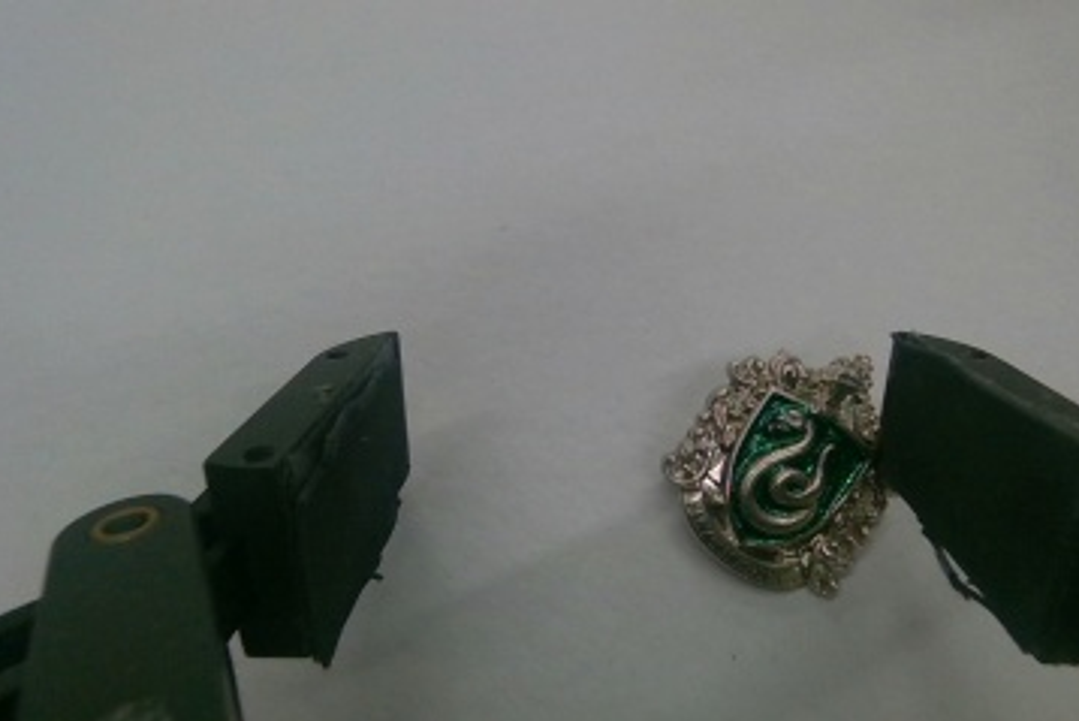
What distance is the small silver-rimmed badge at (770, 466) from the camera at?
Approximately 11 centimetres.
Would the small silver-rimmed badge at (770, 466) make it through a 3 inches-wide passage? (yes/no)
Yes.
